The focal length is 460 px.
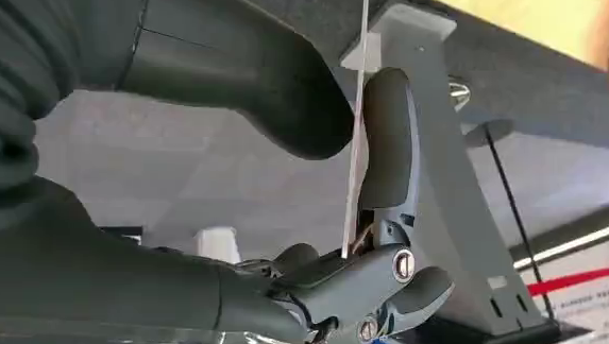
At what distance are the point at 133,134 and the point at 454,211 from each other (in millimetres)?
1240

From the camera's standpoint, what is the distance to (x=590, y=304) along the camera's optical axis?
4.716 metres

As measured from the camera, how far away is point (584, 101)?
7.364 feet

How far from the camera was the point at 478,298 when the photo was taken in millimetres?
1055

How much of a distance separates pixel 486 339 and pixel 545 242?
4.957 m

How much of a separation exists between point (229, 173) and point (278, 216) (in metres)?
0.794

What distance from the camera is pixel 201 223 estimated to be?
2816 millimetres

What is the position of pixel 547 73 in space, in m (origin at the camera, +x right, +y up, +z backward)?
(1.078, 0.437, -1.926)

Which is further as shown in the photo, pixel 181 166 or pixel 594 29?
pixel 181 166

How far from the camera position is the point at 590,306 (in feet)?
15.461

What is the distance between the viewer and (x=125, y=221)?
8.402ft

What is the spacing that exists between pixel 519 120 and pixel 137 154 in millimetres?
1852

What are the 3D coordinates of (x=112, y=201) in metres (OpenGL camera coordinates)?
(-0.913, -0.140, -2.312)

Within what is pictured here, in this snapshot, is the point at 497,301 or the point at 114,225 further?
the point at 114,225

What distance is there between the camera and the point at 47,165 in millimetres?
1901

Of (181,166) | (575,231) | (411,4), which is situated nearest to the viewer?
(411,4)

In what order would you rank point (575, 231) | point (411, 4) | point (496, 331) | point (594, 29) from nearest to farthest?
point (594, 29)
point (496, 331)
point (411, 4)
point (575, 231)

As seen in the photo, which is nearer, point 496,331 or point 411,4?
point 496,331

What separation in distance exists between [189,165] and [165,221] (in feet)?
2.268

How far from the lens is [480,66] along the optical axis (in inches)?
69.84

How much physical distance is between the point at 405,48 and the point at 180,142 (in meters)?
1.005

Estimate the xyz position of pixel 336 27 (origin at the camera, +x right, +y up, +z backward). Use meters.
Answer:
(0.104, 0.459, -1.451)

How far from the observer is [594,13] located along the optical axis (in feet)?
1.200
